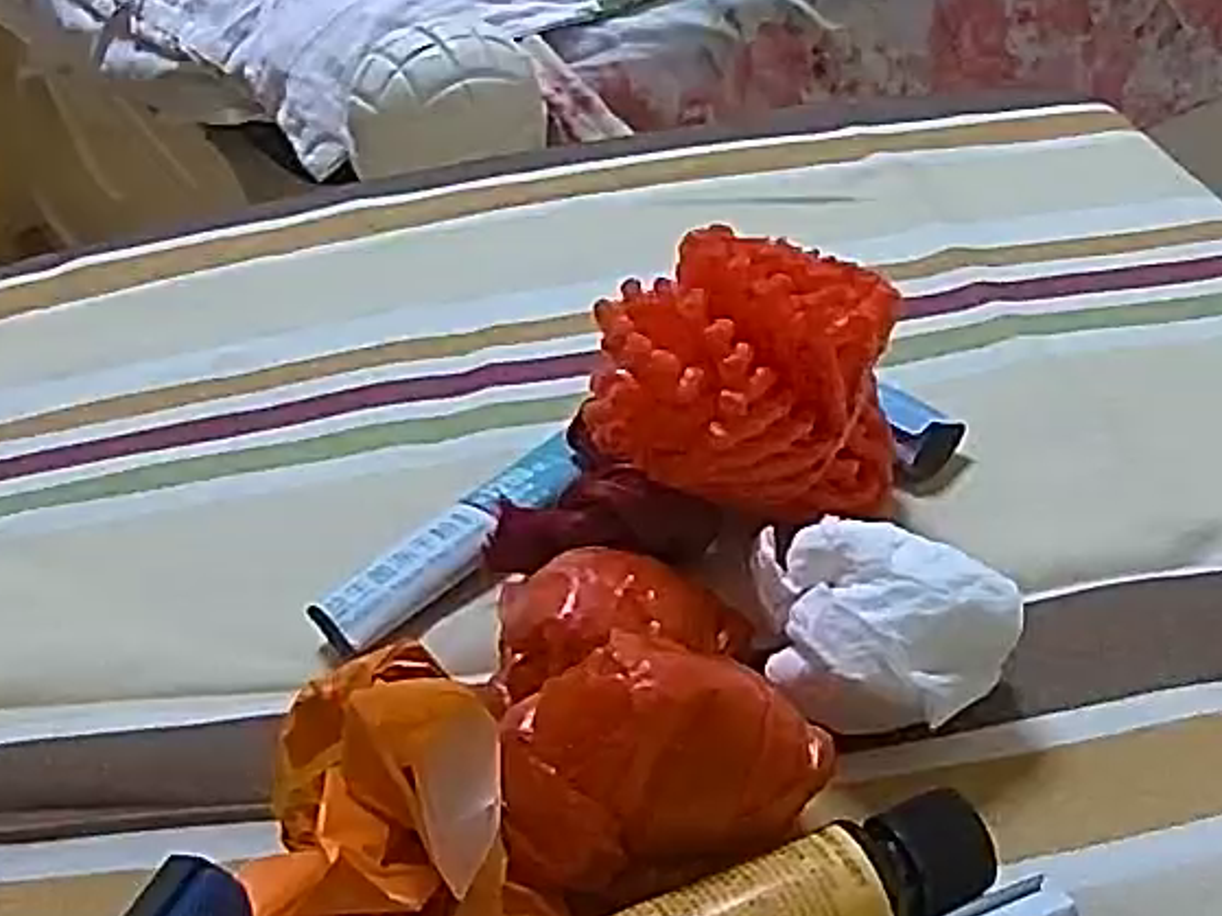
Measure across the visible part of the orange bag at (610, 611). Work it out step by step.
Physical size ≈ 3.9 cm
Endpoints: (499, 635), (709, 591)
Size in pixels = √((709 − 499)² + (635 − 591)²) = 215 px
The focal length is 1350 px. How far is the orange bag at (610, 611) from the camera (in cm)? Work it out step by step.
Depth = focal length × physical size ÷ size in pixels = 1350 × 3.9 ÷ 215 = 24.5 cm
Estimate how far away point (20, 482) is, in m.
0.329
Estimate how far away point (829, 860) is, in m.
0.196
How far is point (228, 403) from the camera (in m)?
0.350
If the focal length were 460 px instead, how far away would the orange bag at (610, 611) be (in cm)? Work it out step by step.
Depth = focal length × physical size ÷ size in pixels = 460 × 3.9 ÷ 215 = 8.3 cm
